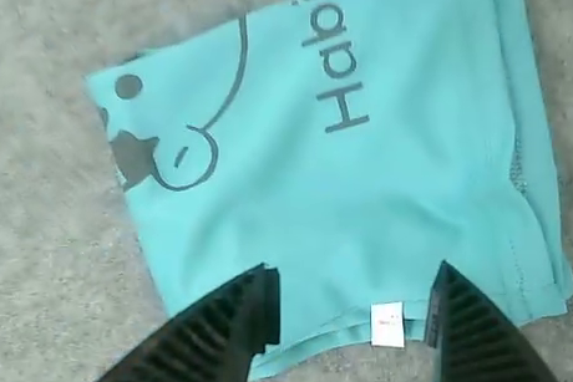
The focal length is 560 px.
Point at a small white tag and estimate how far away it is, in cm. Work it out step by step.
Position in the image: (388, 324)
Edges: (387, 302), (387, 346)
Apparent size = 346 − 302 = 44 px
Physical size ≈ 1.8 cm
Depth = focal length × physical size / apparent size = 560 × 1.8 / 44 = 22.9 cm
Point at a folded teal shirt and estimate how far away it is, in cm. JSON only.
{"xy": [333, 188], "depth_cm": 22.5}
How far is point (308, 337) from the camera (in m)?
0.229
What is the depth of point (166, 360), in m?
0.098
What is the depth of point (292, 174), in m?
0.225
